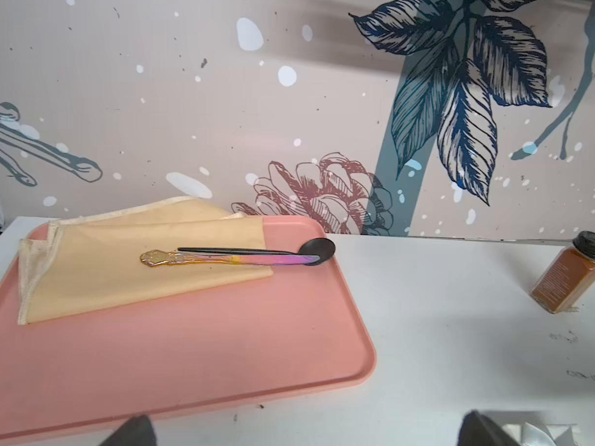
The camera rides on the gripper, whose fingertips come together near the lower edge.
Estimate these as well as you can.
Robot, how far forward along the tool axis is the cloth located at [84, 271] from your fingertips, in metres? That'd be 0.26 m.
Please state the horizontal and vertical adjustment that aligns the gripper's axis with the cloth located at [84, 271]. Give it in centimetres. Shift 25 cm to the left and 11 cm down.
